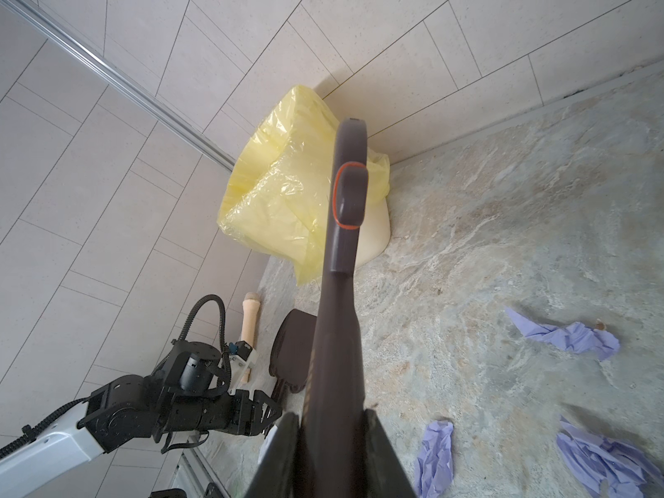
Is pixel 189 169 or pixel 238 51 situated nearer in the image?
pixel 238 51

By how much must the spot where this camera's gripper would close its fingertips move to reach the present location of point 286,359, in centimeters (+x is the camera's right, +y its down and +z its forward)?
(-9.6, 17.4, 51.0)

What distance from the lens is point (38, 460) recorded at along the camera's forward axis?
319 millimetres

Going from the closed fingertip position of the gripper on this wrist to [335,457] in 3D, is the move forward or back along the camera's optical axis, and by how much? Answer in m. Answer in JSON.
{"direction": "back", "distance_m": 0.017}

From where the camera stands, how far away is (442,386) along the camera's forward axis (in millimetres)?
357

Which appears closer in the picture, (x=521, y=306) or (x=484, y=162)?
(x=521, y=306)

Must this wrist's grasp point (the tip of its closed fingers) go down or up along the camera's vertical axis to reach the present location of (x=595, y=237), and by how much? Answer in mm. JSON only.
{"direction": "up", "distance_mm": 68}

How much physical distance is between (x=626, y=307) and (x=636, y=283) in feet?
0.083

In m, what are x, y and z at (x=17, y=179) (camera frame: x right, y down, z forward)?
(-0.703, -0.147, 0.611)

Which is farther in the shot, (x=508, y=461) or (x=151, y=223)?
(x=151, y=223)

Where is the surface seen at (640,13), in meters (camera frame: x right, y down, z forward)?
(0.359, -0.256, 0.364)

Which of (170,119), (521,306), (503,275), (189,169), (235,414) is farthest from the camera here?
(189,169)

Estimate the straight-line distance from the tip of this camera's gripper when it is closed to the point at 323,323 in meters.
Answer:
0.036

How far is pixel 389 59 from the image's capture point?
1.616 feet

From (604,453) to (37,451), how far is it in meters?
0.606

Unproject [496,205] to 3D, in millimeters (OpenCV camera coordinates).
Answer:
(242, -57, 428)

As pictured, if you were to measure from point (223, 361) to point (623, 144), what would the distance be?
625mm

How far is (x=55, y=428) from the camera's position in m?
0.339

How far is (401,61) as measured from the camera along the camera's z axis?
0.490 meters

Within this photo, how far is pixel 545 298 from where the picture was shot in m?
0.329

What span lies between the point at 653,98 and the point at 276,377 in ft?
2.298

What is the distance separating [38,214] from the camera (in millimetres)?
626

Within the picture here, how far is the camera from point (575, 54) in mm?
413

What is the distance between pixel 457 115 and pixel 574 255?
1.045 feet

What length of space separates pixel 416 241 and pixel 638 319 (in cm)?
28.0

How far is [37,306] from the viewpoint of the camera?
1.980ft

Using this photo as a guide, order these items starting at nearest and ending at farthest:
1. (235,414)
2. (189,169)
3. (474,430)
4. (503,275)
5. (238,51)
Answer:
1. (474,430)
2. (503,275)
3. (235,414)
4. (238,51)
5. (189,169)
